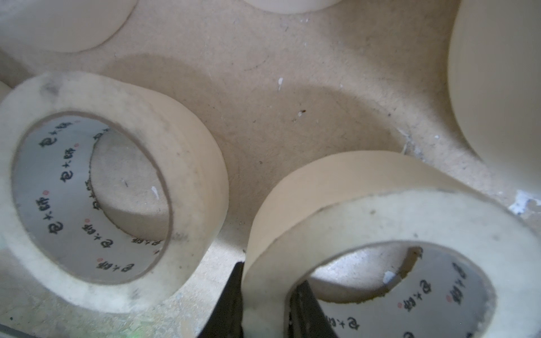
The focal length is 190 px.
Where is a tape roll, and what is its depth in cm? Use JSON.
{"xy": [111, 271], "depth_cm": 10.3}
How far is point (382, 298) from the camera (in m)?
0.116
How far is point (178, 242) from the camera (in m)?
0.089
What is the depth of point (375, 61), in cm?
10.1
